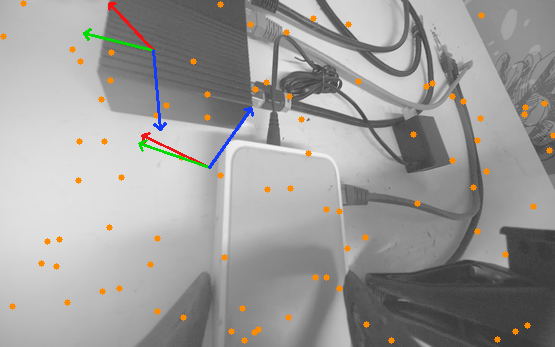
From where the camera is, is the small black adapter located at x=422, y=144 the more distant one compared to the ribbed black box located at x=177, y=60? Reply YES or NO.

YES.

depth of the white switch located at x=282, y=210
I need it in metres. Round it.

0.10 m.

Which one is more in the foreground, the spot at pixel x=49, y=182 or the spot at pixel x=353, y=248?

The spot at pixel x=49, y=182.

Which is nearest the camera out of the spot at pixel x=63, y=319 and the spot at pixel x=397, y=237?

The spot at pixel x=63, y=319.

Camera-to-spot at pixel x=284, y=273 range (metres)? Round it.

0.09 m.

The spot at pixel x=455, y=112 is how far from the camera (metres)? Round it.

0.30 m.

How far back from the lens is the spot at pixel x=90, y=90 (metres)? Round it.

0.10 m.

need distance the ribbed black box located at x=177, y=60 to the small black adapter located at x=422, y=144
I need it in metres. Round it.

0.21 m.

